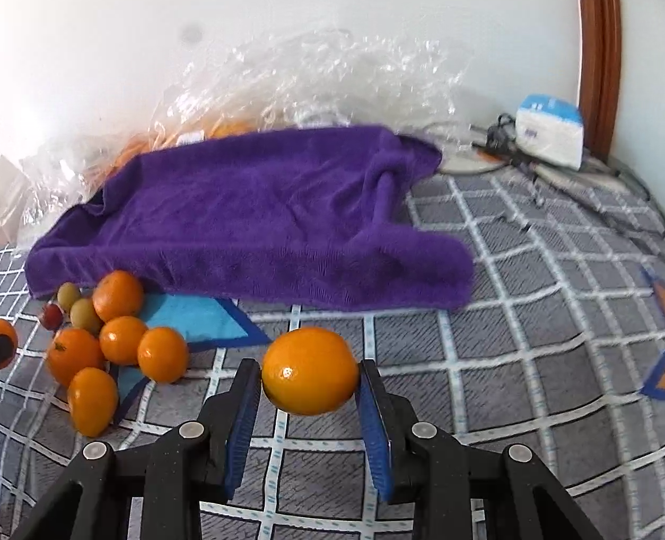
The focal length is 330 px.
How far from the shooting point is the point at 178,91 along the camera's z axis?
1.268 ft

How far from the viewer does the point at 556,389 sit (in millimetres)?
129

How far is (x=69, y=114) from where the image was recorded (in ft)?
1.43

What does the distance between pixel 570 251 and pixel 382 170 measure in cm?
15.9

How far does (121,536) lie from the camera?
0.04m

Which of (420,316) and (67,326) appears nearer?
(420,316)

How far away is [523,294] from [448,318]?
53 millimetres

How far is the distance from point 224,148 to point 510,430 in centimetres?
37.9

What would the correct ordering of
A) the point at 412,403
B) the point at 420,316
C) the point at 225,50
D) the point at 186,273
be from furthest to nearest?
1. the point at 225,50
2. the point at 186,273
3. the point at 420,316
4. the point at 412,403

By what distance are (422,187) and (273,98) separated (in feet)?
0.84

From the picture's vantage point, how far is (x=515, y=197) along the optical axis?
25.1cm

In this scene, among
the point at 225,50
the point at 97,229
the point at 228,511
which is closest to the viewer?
the point at 228,511

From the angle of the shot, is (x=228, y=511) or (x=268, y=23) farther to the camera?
(x=268, y=23)

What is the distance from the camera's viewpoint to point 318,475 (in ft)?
0.40

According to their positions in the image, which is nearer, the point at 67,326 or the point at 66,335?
the point at 66,335

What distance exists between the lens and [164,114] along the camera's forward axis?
40.3 cm

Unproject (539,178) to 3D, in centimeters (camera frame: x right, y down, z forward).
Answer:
(21.8, -9.7, 28.3)

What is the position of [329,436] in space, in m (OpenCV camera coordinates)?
(0.000, 0.076, 0.135)

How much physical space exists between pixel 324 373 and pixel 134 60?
1.922 feet

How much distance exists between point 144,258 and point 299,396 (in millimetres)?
167

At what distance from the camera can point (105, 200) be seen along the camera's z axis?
1.004 ft

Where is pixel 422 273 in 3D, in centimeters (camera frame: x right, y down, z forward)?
(5.0, 0.1, 17.6)

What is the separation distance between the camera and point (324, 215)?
0.25 metres
